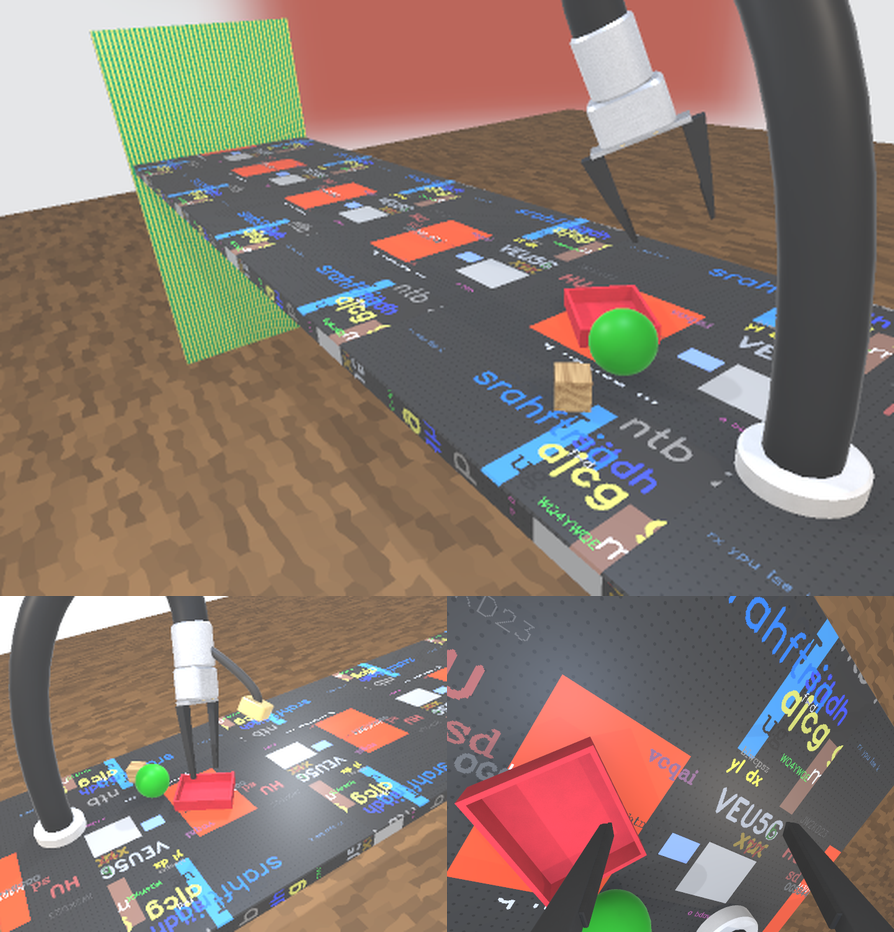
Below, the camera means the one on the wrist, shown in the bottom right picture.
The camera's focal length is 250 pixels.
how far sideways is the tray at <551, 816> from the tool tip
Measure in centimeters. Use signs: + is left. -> +10.5
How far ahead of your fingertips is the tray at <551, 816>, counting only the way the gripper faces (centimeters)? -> 6.0
